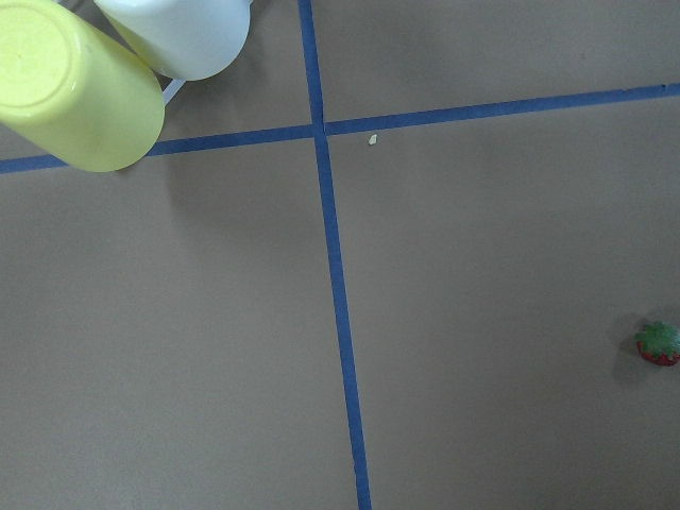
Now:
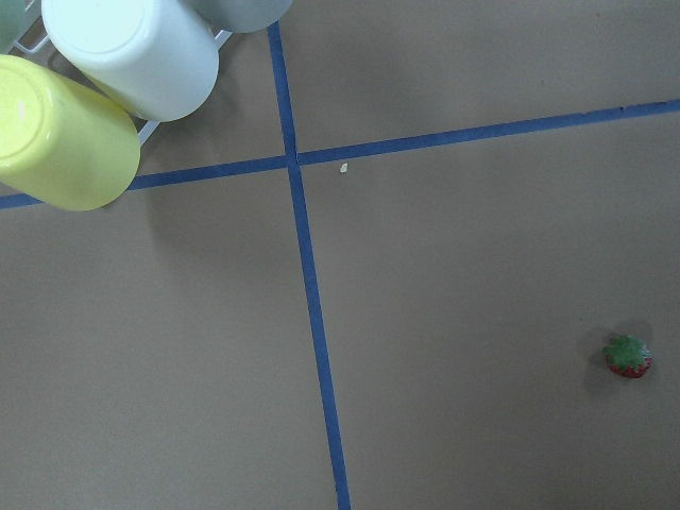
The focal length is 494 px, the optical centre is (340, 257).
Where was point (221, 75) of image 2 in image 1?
[249, 37]
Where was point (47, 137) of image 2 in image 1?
[73, 86]
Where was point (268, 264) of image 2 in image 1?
[291, 237]
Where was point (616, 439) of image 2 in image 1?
[644, 428]
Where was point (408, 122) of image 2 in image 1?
[441, 93]
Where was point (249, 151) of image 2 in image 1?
[274, 119]
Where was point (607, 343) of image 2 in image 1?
[640, 330]
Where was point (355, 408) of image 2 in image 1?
[376, 389]
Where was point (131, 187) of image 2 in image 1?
[150, 153]
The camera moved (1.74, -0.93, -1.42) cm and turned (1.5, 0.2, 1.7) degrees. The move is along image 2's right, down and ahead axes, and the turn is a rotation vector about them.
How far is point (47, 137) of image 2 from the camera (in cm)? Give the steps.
Same point in image 1: (73, 86)
Lens distortion: small
Without the rotation = (73, 86) rotated by (-1.5, -0.2, -1.7) degrees = (68, 108)
Parallax in y = 108 - 137 = -29 px
Pixels from centre = 108 - 257 = -149 px
Depth = (focal length * move down - pixels from centre * move ahead) / parallax = (494 * (-0.93) - (-149) * (-1.42)) / (-29) = (-459.42 - 211.58) / (-29) = -671 / (-29) = 23.1 cm
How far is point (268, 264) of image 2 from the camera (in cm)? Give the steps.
Same point in image 1: (291, 237)
Lens distortion: small
Without the rotation = (291, 237) rotated by (-1.5, -0.2, -1.7) degrees = (289, 251)
Parallax in x = 289 - 268 = 21 px
Pixels from centre = 289 - 340 = -51 px
Depth = (focal length * move right - pixels from centre * move ahead) / parallax = (494 * 1.74 - (-51) * (-1.42)) / 21 = (859.56 - 72.42) / 21 = 787.14 / 21 = 37.5 cm
